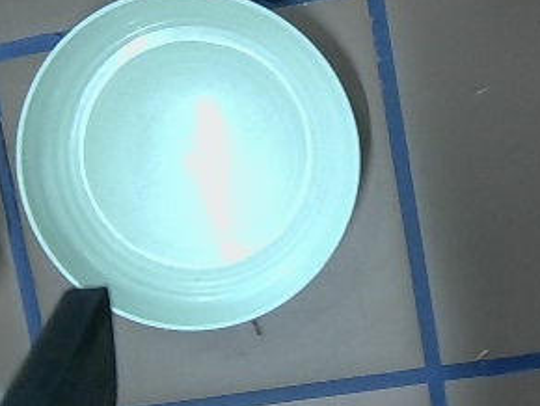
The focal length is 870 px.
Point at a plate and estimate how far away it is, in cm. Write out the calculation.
Position in the image: (187, 149)
Opposite edges: (43, 63), (332, 251)
Size in the image = √((332 − 43)² + (251 − 63)²) = 345 px
Real size ≈ 19.7 cm
Distance = focal length × real size / size in the image = 870 × 19.7 / 345 = 49.7 cm
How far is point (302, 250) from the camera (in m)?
0.511
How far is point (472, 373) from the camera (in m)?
0.527
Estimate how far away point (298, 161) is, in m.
0.510
